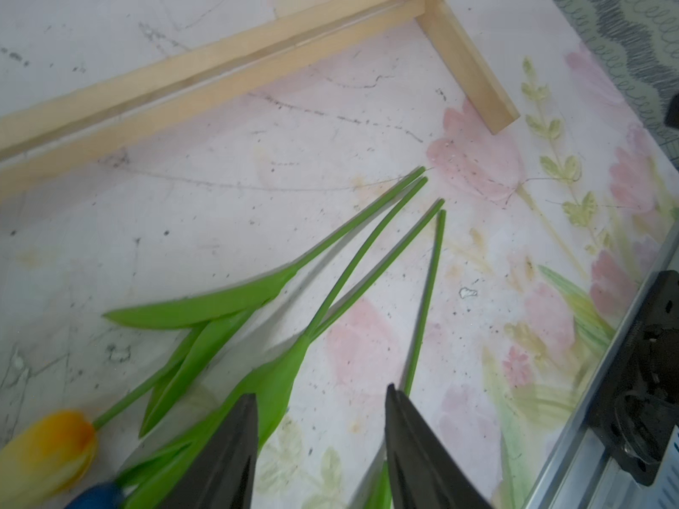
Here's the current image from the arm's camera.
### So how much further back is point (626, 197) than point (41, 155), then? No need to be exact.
0.20 m.

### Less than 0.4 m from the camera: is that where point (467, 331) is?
Yes.

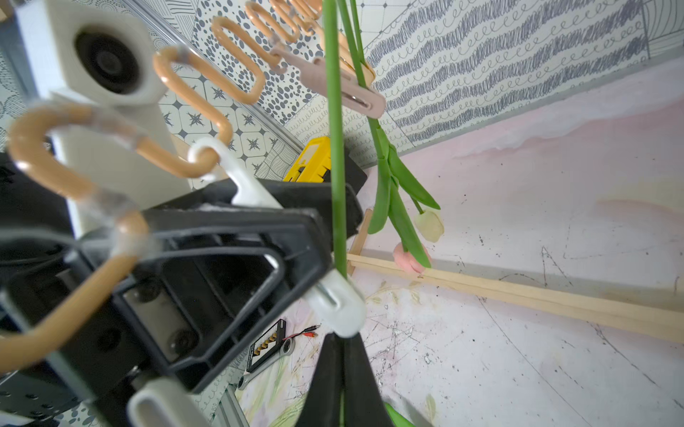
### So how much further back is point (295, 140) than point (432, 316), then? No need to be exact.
0.51 m.

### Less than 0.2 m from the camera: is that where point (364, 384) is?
Yes.

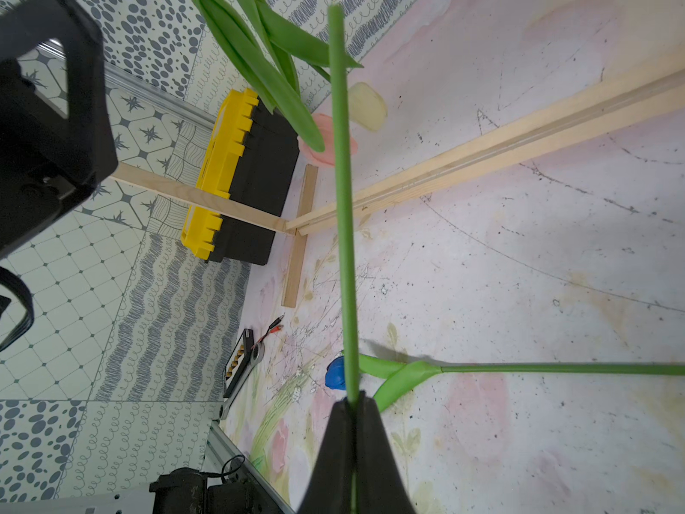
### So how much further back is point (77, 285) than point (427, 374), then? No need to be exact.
0.36 m.

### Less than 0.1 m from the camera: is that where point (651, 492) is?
No.

